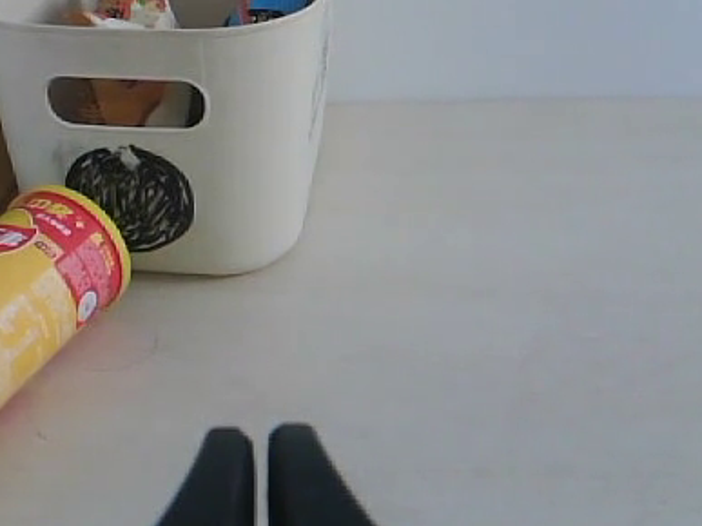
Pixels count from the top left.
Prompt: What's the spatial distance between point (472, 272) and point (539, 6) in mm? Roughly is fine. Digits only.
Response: 253

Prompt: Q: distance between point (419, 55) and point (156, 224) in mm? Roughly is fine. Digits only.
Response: 295

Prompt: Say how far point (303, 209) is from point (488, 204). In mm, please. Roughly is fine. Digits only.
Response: 123

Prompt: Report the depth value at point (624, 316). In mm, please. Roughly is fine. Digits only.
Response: 470

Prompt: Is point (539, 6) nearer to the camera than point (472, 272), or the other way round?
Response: point (472, 272)

